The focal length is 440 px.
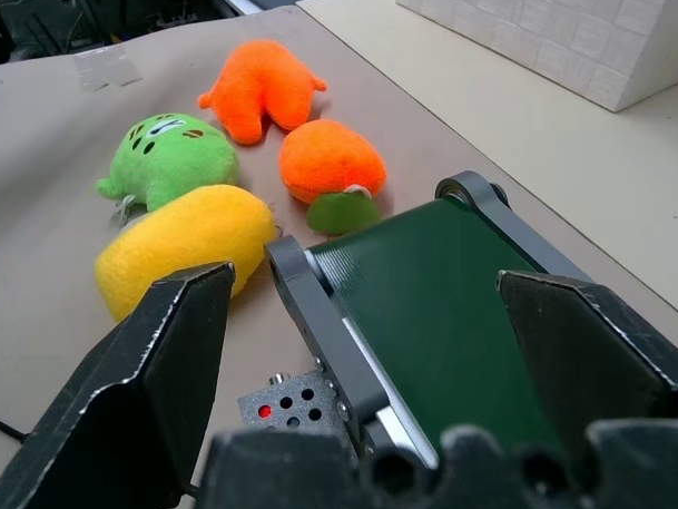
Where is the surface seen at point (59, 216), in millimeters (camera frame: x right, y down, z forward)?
(-224, -30, 348)

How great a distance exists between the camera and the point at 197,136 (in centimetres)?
31.0

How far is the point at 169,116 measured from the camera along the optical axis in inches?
12.82

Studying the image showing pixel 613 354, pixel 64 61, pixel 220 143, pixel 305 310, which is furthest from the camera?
pixel 64 61

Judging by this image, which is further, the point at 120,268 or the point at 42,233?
the point at 42,233

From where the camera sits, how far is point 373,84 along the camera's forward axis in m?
0.479

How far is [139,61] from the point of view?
504 millimetres

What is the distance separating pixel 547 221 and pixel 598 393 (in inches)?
10.77

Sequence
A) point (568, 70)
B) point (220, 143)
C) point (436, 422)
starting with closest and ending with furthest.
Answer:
point (436, 422), point (220, 143), point (568, 70)

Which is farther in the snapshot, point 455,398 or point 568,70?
point 568,70

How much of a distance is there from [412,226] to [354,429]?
0.361 ft

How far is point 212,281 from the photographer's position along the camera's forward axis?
3.45 inches

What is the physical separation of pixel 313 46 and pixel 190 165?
0.337 metres

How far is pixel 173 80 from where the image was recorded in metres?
0.474

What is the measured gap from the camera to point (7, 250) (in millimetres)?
324

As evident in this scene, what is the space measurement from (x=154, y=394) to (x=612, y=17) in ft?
1.452

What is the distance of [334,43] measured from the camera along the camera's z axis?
55.6 cm

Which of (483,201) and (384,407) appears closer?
(384,407)

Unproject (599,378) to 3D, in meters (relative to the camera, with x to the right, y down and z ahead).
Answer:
(0.041, 0.020, 0.069)

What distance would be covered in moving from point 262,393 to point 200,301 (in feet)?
0.449

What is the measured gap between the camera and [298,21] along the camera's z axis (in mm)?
609

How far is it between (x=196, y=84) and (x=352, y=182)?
0.276 m

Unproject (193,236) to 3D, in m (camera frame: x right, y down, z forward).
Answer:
(-0.082, -0.010, 0.246)
